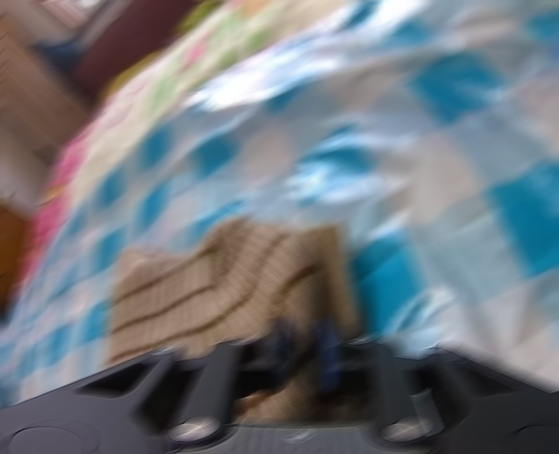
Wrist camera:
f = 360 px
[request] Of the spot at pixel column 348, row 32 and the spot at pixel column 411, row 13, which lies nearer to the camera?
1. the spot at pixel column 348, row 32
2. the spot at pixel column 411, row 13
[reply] 2. the spot at pixel column 411, row 13
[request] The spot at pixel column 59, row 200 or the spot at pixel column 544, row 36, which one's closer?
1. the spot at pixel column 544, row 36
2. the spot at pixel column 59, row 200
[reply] 1. the spot at pixel column 544, row 36
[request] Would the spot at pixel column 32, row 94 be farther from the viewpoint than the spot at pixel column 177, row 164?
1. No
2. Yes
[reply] 2. Yes
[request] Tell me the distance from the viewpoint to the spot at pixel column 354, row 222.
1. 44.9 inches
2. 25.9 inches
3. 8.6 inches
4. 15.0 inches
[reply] 3. 8.6 inches
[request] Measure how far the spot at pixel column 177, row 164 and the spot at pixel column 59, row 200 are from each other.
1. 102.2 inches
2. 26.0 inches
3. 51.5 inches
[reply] 2. 26.0 inches
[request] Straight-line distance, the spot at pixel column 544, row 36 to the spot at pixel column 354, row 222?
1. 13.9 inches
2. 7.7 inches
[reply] 2. 7.7 inches
